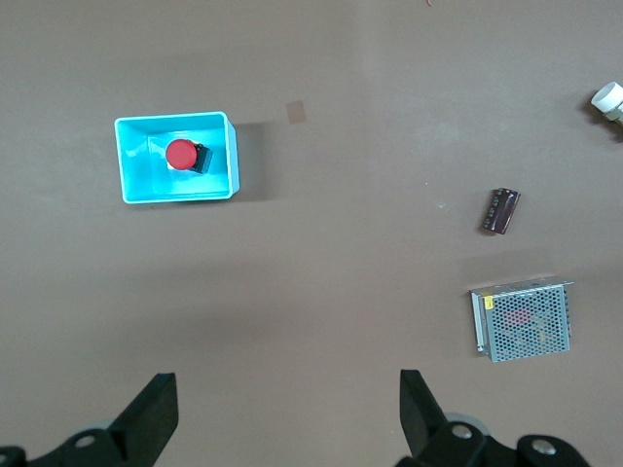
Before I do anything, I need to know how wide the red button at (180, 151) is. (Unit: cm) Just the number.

3.9

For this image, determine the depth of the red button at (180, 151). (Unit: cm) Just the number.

46.9

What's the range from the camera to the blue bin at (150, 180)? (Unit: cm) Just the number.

54.7

